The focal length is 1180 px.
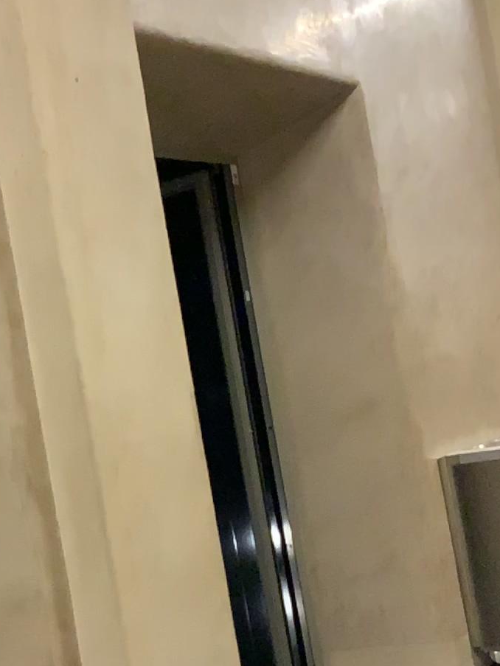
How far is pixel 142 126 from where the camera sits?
3634 mm

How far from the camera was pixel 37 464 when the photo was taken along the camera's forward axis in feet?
10.6

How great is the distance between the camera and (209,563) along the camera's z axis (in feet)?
11.5

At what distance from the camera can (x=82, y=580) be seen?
3182 mm

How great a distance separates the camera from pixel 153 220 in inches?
142

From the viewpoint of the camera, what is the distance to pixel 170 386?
3.55 meters

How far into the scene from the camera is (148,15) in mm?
4117

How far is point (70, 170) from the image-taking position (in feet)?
11.0
